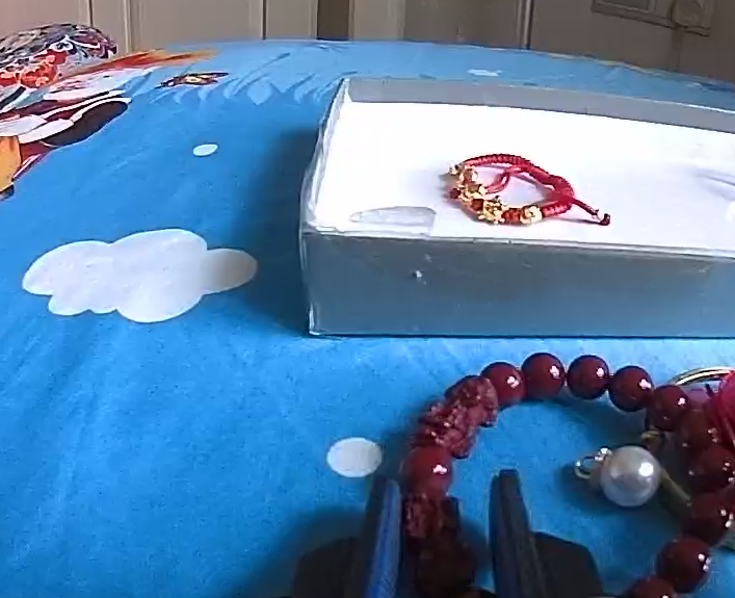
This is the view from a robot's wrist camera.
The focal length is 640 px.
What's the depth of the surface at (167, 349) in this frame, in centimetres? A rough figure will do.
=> 18 cm from the camera.
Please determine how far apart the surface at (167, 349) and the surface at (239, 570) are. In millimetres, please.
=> The distance is about 78 mm.
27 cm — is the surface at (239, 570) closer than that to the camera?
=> yes
